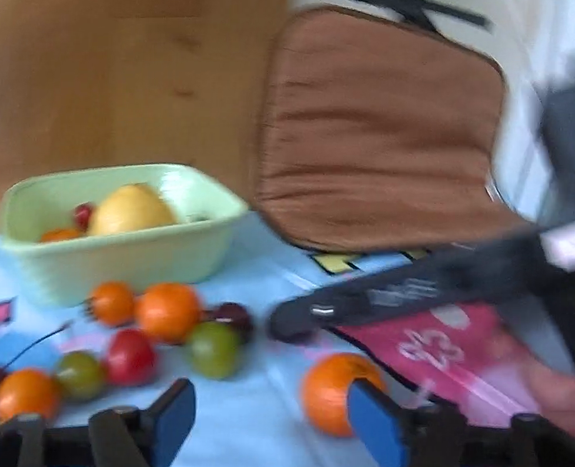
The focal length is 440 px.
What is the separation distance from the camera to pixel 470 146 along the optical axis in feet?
1.934

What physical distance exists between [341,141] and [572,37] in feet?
1.352

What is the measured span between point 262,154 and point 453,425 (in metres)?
0.414

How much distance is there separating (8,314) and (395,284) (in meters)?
0.244

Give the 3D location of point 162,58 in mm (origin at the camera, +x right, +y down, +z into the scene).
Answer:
(-121, -175, 396)

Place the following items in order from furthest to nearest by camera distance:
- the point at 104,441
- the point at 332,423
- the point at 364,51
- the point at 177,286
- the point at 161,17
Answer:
1. the point at 364,51
2. the point at 161,17
3. the point at 177,286
4. the point at 332,423
5. the point at 104,441

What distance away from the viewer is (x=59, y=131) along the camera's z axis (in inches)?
15.24

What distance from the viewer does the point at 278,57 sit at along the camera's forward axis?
43.7 cm

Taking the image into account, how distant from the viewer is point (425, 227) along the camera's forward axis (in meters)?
0.434

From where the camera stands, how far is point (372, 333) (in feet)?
0.899

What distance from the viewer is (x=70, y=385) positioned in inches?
7.14

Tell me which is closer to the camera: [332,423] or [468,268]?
[468,268]

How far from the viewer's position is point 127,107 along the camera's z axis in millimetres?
408

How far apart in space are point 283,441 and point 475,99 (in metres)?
0.539

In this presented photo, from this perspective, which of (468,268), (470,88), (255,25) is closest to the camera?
(468,268)

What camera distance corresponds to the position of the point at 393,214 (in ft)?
1.521

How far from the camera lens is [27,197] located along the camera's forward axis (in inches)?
13.53

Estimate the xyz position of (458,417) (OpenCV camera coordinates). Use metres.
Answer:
(0.042, 0.043, 0.093)

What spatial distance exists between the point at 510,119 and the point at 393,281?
606 millimetres

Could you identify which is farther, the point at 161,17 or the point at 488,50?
the point at 488,50

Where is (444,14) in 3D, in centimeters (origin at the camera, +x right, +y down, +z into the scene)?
(20.4, -29.2, 49.8)

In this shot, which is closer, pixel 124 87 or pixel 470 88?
pixel 124 87

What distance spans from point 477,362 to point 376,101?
33.6cm
